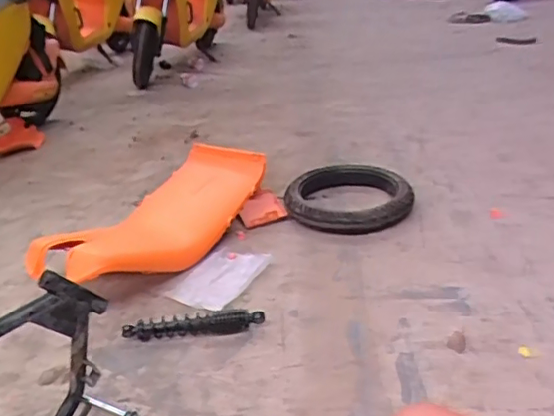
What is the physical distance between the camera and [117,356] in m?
1.162

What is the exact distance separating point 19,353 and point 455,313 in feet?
2.968

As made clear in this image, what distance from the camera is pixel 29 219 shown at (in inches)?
70.00

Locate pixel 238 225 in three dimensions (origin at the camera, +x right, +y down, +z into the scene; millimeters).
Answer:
(-107, 48, 1599)

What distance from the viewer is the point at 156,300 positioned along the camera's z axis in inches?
52.16

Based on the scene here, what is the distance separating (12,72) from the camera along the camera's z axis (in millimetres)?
2207

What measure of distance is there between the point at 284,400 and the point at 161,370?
261mm

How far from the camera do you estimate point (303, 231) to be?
1596 mm

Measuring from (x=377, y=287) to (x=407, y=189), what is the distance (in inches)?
17.89

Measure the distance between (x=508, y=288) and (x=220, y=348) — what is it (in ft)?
2.187

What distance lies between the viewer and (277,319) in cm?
124.6

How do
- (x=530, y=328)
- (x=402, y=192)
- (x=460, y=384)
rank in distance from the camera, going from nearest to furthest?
(x=460, y=384) → (x=530, y=328) → (x=402, y=192)

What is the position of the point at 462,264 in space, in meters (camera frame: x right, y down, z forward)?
(0.467, 0.141, 1.452)

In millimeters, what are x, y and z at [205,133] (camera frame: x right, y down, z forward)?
(-312, -323, 2517)

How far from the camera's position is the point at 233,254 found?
1478mm

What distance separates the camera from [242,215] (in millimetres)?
1611

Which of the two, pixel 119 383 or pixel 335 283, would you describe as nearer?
pixel 119 383

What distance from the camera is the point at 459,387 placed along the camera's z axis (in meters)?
1.033

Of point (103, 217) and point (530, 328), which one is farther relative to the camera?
point (103, 217)

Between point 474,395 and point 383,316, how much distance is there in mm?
280

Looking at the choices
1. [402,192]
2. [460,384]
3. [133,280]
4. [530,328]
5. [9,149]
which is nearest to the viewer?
[460,384]

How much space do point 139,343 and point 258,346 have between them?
241 millimetres

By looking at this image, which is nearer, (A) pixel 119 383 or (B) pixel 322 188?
(A) pixel 119 383
